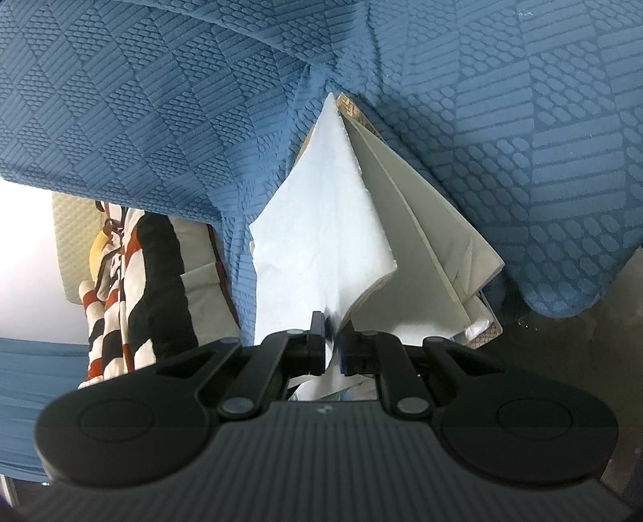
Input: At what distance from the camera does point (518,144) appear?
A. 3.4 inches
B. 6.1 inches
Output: B. 6.1 inches
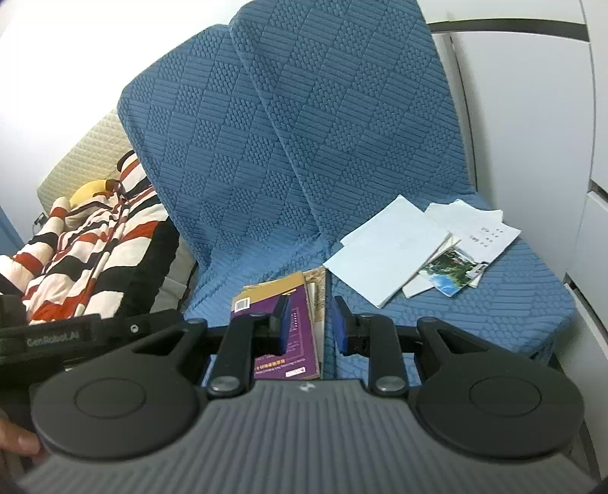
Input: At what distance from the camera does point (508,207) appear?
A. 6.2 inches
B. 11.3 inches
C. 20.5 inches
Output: C. 20.5 inches
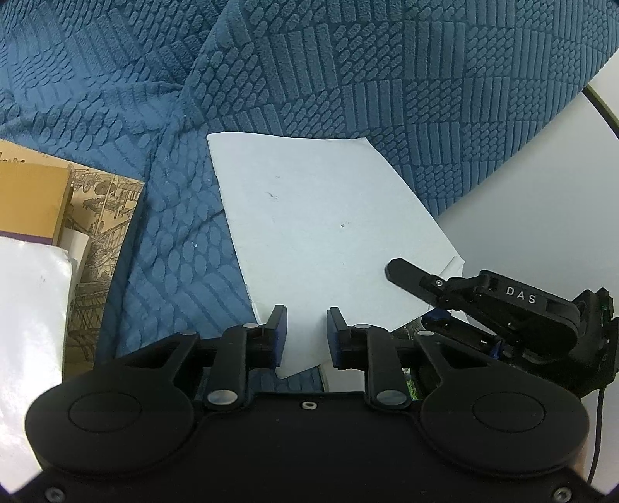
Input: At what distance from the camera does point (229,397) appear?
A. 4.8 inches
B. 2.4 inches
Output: B. 2.4 inches
